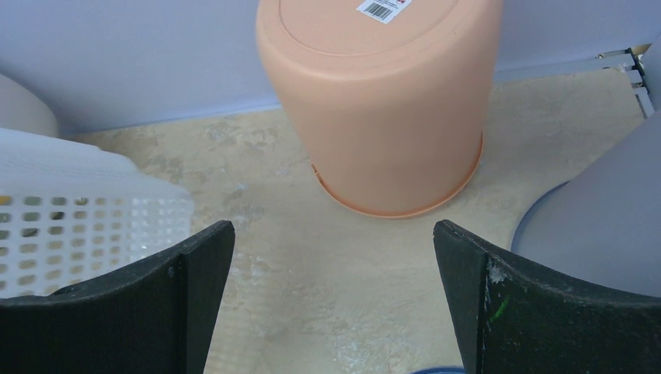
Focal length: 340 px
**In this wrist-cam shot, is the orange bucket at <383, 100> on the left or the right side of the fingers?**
Right

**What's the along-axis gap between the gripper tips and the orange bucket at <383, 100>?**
Approx. 4.9 in

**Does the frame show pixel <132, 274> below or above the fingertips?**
Below

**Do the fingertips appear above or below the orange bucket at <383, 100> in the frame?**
Below

